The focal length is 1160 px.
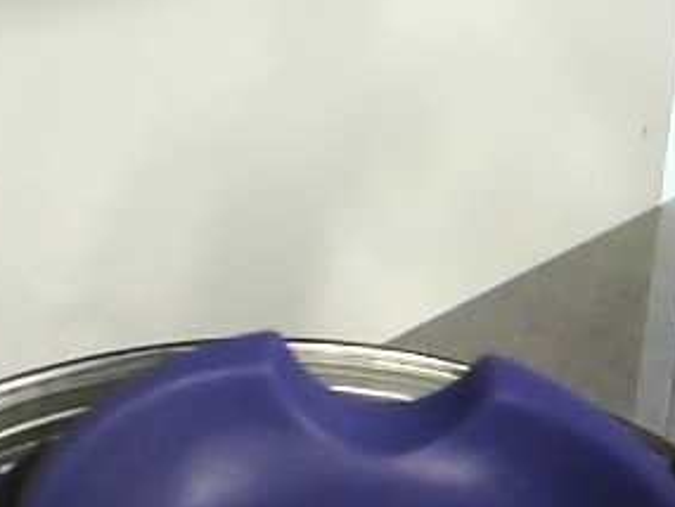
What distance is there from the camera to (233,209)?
21.81 inches

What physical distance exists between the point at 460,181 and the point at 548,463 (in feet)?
1.89

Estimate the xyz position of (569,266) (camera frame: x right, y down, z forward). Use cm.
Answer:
(14.9, 0.8, 74.3)

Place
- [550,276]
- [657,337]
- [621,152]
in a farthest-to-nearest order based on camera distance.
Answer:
[621,152], [550,276], [657,337]

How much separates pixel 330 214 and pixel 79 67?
0.571ft

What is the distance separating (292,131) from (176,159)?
2.71 inches

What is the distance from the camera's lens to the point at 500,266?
73.3 centimetres

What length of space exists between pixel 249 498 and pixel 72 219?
40.7cm

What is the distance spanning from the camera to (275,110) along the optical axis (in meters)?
0.55

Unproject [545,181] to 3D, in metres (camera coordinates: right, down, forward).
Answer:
(0.132, -0.046, 0.733)

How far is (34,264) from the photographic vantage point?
487mm

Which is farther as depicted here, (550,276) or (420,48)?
(550,276)

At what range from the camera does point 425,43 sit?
0.61 meters

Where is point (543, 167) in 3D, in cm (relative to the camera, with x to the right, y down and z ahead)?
(13.0, -5.4, 72.6)

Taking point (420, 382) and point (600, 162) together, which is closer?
point (420, 382)

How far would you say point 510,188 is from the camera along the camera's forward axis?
0.71 metres

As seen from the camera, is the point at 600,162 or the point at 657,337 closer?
the point at 657,337

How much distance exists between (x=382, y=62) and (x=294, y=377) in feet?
1.63

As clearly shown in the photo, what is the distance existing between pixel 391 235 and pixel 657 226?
24.3 cm

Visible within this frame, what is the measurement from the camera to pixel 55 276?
1.627 feet

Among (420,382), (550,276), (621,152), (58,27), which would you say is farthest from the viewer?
(621,152)

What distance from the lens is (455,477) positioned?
0.10 metres

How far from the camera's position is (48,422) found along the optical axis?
0.18 meters
